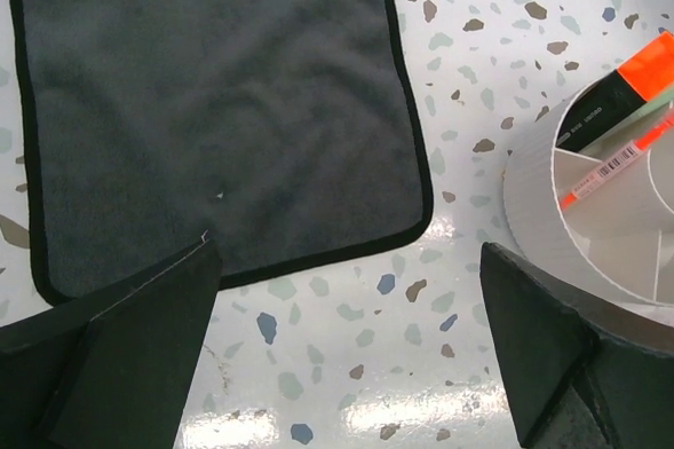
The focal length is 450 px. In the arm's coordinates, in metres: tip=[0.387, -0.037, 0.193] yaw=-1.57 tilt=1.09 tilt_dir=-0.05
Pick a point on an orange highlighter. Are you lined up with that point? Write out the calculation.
Orange highlighter: at (624, 157)
Spot straight below the gripper: (331, 270)
Error right in the image ≈ 0.157 m
Error up in the image ≈ 0.058 m
Image right, in the arm's axes = (cos(yaw), sin(yaw)) = (cos(-1.57), sin(-1.57)) = (0.001, -1.000)
Image up, in the arm's axes = (-sin(yaw), cos(yaw)) = (1.000, 0.001)
Move = error right × image right + error up × image up = 0.157 × (0.001, -1.000) + 0.058 × (1.000, 0.001) = (0.058, -0.157) m
New position = tip + move = (0.387, -0.037) + (0.058, -0.157) = (0.445, -0.194) m
Distance to move = √(0.058² + (-0.157)²) = 0.167 m
Lined up (within 0.02 m)? 0.167 ≥ 0.02, so no
